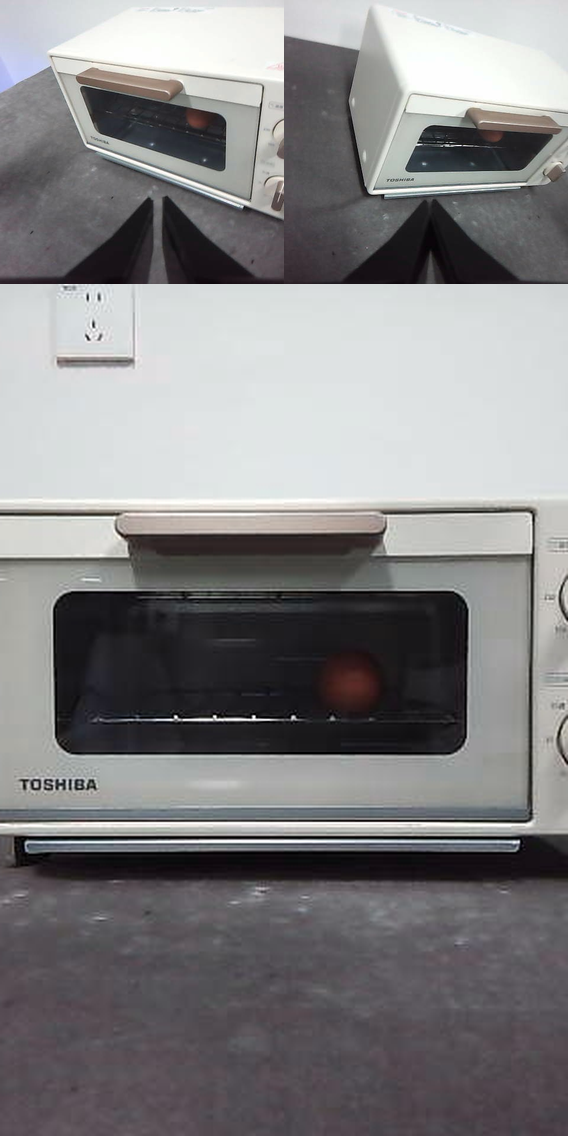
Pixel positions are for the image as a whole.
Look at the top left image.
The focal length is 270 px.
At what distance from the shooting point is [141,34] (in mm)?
369

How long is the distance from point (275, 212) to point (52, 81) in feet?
2.333

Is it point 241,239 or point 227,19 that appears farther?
point 227,19

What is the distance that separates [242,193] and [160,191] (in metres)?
0.129

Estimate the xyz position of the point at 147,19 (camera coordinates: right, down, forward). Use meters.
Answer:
(0.009, -0.191, 0.419)

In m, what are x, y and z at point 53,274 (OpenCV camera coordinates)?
(-0.110, 0.165, 0.341)

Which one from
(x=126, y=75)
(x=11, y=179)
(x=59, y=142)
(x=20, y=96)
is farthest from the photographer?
(x=20, y=96)

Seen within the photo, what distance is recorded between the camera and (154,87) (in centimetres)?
27.1

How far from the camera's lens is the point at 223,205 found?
1.226 ft

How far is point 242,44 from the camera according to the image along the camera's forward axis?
0.286m

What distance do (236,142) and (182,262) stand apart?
0.769ft

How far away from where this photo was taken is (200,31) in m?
0.342

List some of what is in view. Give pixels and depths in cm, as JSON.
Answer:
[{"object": "oven", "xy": [228, 41], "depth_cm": 29.8}]

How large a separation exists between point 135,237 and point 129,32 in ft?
1.150

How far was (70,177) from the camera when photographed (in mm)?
474

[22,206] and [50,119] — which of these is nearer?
[22,206]

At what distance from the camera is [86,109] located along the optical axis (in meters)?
0.416

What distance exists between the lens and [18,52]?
110.5 centimetres
